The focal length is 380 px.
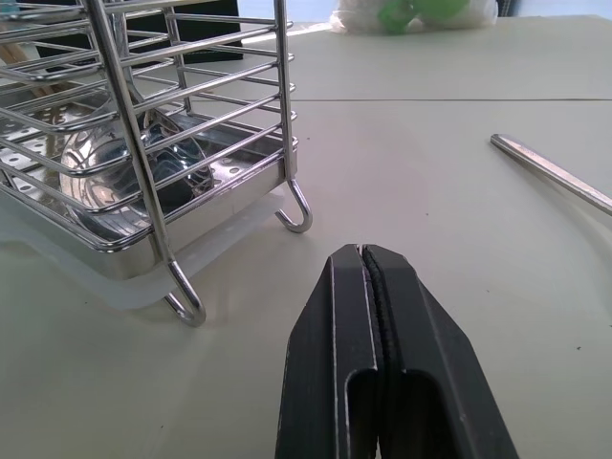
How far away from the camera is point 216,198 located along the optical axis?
125mm

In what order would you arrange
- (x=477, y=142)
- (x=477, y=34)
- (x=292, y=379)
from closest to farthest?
(x=292, y=379)
(x=477, y=142)
(x=477, y=34)

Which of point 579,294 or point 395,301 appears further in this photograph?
point 579,294

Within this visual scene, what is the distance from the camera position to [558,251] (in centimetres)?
14.1

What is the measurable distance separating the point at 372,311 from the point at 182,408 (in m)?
0.07

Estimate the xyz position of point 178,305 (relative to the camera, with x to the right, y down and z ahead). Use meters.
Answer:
(-0.043, 0.026, 0.129)

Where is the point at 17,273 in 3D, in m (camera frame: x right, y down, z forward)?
(-0.115, 0.017, 0.148)

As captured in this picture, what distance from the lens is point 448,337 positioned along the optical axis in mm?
63

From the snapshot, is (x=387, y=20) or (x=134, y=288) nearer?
(x=134, y=288)

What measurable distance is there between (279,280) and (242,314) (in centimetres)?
2.0

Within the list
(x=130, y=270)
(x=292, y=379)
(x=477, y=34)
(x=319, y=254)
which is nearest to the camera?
(x=292, y=379)

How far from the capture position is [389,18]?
19.05 inches

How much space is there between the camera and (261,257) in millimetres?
151

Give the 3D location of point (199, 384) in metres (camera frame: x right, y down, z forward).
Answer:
(-0.030, 0.044, 0.107)

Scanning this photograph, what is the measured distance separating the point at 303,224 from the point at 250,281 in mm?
35

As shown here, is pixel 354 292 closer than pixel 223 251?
Yes

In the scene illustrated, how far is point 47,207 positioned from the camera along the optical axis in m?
0.12

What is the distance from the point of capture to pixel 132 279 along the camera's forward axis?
0.12m

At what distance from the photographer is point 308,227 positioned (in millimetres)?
160

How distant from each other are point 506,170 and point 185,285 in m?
0.16

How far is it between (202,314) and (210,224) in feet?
0.10

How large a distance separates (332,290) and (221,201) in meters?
0.07

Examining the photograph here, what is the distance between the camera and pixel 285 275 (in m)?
0.14
